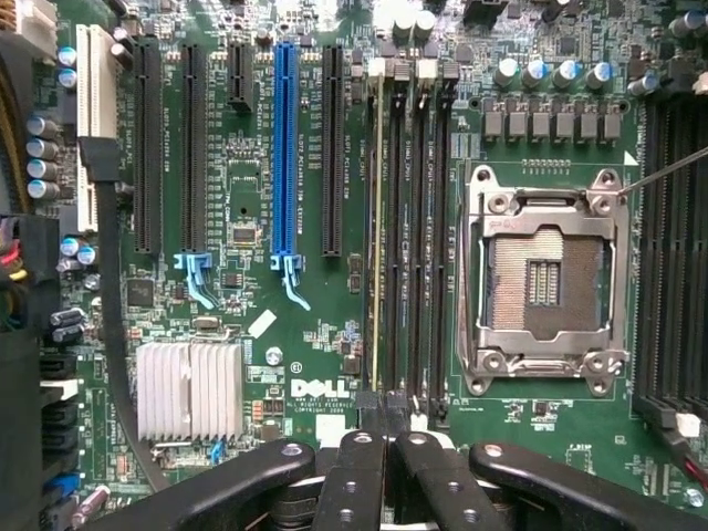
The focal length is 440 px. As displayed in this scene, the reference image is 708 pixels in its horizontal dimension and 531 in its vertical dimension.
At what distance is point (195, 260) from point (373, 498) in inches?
5.20

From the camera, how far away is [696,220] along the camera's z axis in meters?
0.190

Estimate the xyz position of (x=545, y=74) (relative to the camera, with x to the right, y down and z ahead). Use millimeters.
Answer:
(85, -87, 191)

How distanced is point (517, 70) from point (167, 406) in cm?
21.2

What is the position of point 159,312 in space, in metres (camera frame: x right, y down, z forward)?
(-0.087, 0.019, 0.196)

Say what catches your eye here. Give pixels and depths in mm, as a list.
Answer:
- processor socket (544, 282): 192 mm

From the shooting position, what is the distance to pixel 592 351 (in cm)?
19.1

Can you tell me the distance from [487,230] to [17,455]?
205 millimetres

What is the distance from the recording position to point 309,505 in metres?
0.095

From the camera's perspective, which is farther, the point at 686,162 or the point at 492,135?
the point at 492,135

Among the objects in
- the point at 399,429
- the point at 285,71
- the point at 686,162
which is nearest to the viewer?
the point at 399,429

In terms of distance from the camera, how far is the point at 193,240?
0.613ft

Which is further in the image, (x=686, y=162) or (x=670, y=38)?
(x=670, y=38)

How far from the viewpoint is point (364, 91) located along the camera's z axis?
0.192m

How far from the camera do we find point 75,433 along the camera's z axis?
0.649ft

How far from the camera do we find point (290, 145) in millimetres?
184

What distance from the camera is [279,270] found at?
183 millimetres
